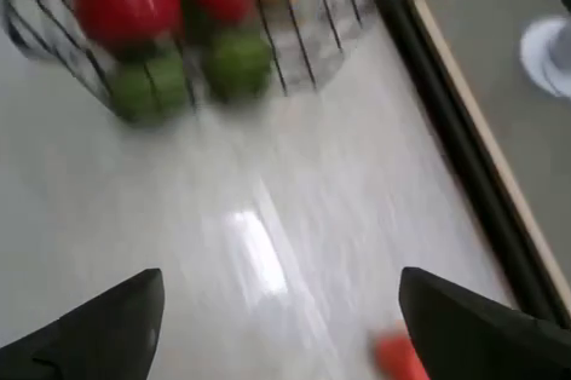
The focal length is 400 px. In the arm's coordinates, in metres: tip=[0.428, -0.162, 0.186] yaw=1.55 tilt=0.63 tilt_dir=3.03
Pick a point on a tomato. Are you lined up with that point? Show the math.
Tomato: pixel (121, 23)
Going straight down, the gripper lands at: (242, 313)
Offset right in the picture ≈ -0.083 m
Offset up in the picture ≈ 0.175 m
Picture right, in the arm's axes = (cos(yaw), sin(yaw)) = (cos(1.55), sin(1.55)) = (0.021, 1.000)
Picture up, in the arm's axes = (-sin(yaw), cos(yaw)) = (-1.000, 0.021)
Move = offset right × picture right + offset up × picture up = -0.083 × (0.021, 1.000) + 0.175 × (-1.000, 0.021) = (-0.177, -0.079) m
Goal = tip + move = (0.428, -0.162) + (-0.177, -0.079) = (0.251, -0.241) m
Distance to move = √((-0.177)² + (-0.079)²) = 0.194 m
Lined up (within 0.02 m)? 0.194 ≥ 0.02, so no
